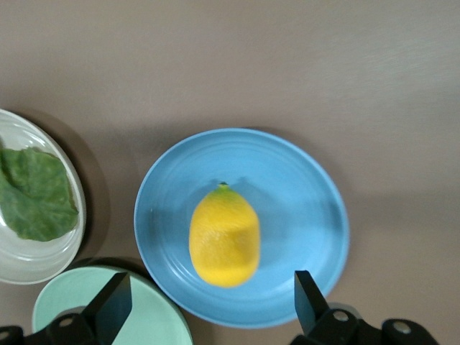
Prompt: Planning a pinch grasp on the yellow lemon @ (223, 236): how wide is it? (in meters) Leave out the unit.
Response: 0.061

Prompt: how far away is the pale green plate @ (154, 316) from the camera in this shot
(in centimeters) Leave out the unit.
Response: 32.2

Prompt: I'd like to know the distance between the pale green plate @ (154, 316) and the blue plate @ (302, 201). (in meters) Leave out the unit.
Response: 0.220

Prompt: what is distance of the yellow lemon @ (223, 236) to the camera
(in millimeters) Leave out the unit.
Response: 223

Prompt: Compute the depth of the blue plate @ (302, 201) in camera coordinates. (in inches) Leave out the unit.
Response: 10.2

